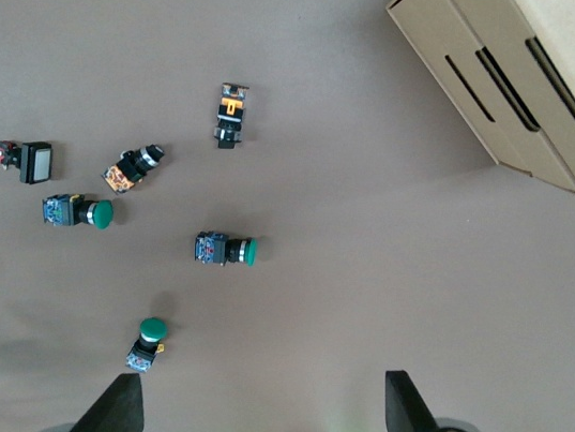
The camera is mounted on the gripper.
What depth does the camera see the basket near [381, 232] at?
Not in the image.
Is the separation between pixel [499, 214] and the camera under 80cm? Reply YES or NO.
YES.
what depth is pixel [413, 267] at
57.6cm.
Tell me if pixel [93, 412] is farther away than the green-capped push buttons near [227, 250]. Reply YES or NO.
NO.
